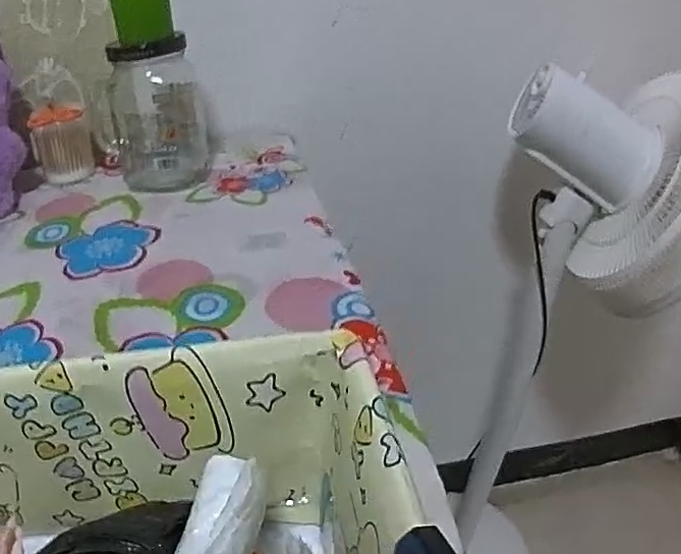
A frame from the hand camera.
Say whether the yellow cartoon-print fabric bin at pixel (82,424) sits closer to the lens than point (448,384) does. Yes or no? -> yes
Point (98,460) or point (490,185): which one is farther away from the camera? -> point (490,185)
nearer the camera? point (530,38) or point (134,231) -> point (134,231)
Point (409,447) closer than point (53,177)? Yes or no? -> yes
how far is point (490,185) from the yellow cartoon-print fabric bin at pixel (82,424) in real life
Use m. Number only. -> 0.683
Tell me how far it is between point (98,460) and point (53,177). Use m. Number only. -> 0.459
